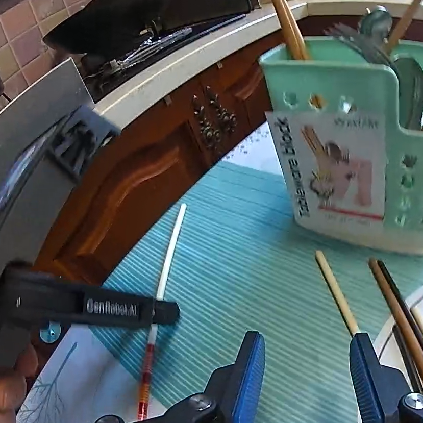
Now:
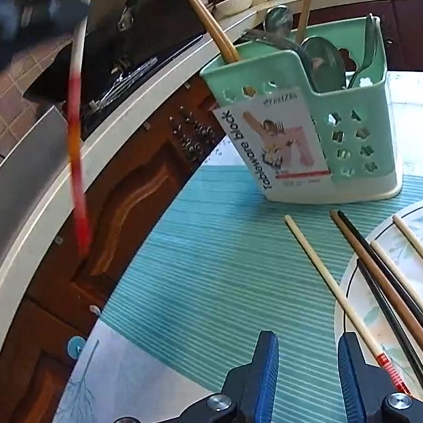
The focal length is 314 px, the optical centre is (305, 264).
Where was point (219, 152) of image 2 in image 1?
[244, 149]
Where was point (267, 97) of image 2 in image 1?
[341, 116]
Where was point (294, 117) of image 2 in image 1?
[365, 148]
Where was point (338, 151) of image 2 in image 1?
[401, 198]
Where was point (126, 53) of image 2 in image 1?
[160, 16]
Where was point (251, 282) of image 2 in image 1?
[268, 324]
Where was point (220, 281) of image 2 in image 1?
[230, 314]
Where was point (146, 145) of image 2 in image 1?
[163, 120]
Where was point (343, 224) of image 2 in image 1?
[383, 277]
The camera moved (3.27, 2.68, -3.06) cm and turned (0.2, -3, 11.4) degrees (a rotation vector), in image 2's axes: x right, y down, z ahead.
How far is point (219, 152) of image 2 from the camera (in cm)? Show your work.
In image 1: (244, 149)
Lens distortion: too large to triangulate
Depth by eye ≈ 33.9 cm
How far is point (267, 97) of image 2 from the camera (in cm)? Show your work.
In image 1: (341, 116)
Lens distortion: too large to triangulate
Depth by eye ≈ 17.4 cm
